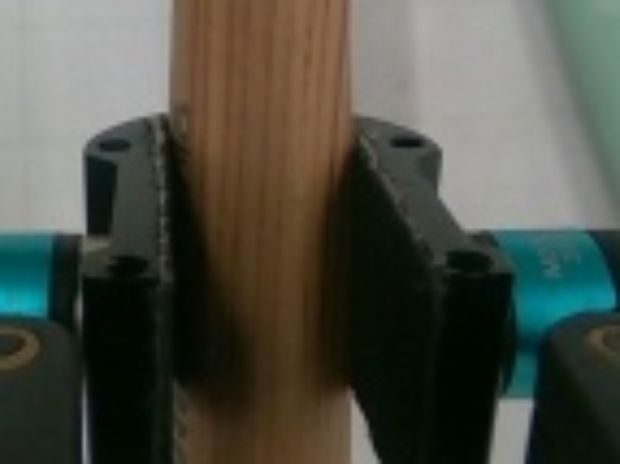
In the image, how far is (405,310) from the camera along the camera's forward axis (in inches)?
3.28

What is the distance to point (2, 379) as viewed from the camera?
0.07 metres

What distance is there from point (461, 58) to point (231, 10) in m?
0.08

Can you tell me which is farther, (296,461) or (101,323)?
(296,461)

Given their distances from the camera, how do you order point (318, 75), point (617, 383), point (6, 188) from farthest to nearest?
1. point (6, 188)
2. point (318, 75)
3. point (617, 383)

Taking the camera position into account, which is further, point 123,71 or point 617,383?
point 123,71

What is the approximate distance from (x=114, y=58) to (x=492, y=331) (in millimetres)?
98

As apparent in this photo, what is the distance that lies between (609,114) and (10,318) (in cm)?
11.2

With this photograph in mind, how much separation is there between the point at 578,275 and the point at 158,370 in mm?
36

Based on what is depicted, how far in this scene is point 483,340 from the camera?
0.08 m

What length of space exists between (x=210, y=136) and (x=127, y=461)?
3.2 cm

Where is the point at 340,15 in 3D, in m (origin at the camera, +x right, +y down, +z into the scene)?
(0.003, -0.022, 0.094)

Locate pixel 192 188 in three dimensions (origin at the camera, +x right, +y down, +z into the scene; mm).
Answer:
(-12, -4, 95)

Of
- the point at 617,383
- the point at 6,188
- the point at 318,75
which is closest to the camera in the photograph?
the point at 617,383

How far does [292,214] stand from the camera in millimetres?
94

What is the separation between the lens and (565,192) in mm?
161

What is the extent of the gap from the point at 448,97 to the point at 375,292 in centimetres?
7.7

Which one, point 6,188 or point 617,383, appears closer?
point 617,383

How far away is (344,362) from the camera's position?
99 millimetres

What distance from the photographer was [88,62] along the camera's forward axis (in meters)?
0.15

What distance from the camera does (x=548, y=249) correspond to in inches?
3.40

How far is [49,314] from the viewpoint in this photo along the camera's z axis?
8.1cm

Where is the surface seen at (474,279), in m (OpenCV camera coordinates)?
(0.012, 0.004, 0.077)
